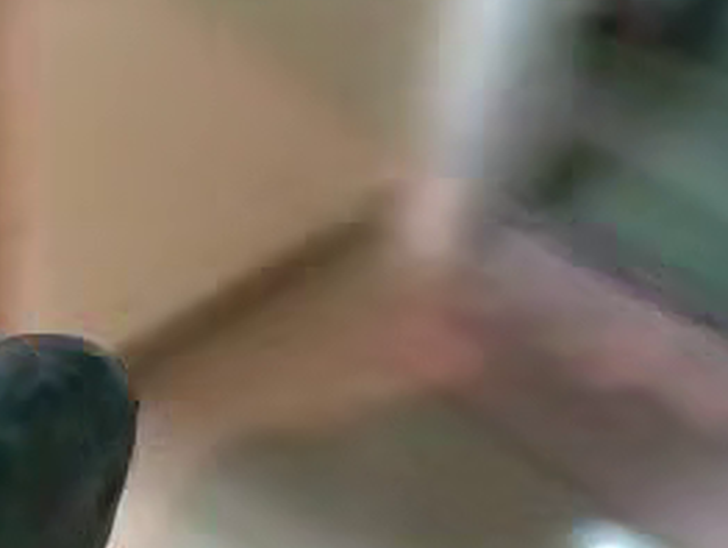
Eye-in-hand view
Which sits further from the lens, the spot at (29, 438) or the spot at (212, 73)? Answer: the spot at (212, 73)
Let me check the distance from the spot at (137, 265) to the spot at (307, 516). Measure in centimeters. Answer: 26.0 cm
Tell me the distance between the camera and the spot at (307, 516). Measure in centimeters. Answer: 97.5 cm
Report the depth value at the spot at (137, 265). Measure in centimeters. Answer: 95.9 cm
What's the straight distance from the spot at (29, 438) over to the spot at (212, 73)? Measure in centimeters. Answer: 85.8 cm
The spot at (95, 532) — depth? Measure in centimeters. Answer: 9.6 cm
